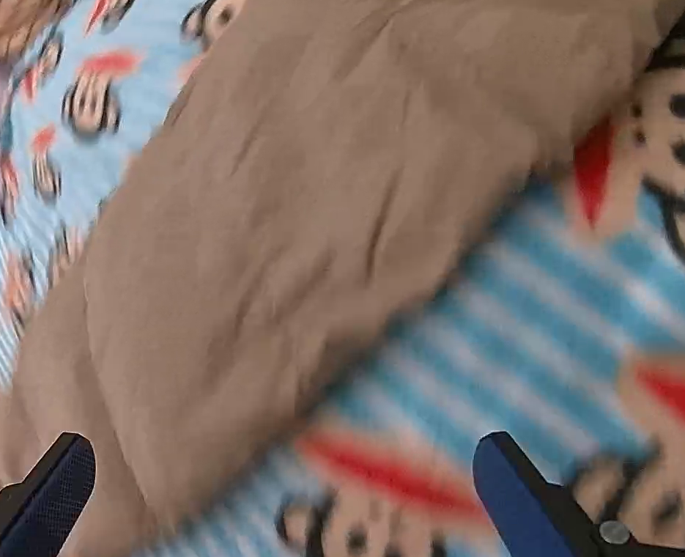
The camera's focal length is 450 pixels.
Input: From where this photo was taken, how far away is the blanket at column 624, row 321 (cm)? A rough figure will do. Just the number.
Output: 10
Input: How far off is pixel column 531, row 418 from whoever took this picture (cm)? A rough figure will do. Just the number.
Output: 11
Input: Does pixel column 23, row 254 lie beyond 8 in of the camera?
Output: yes
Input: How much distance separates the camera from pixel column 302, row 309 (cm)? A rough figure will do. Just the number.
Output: 14
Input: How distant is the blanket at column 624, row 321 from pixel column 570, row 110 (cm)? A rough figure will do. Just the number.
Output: 6
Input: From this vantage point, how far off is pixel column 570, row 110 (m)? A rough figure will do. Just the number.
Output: 0.10
